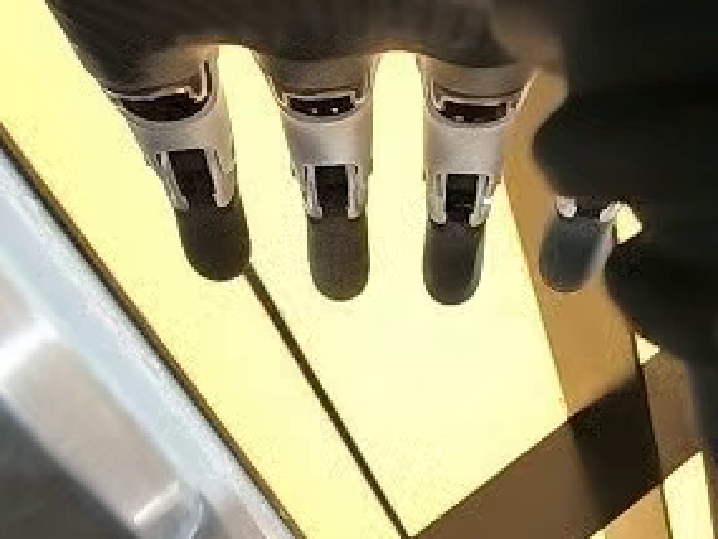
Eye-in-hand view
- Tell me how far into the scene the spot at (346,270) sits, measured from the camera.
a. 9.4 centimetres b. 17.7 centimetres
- b
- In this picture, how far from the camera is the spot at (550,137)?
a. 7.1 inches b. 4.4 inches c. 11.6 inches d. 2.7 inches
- d
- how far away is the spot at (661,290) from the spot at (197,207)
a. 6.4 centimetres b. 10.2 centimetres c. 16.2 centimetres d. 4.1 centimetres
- b
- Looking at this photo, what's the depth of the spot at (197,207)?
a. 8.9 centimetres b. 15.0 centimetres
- b
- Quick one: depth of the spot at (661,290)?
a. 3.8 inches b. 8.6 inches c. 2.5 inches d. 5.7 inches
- c
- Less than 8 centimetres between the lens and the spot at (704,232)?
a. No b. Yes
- b
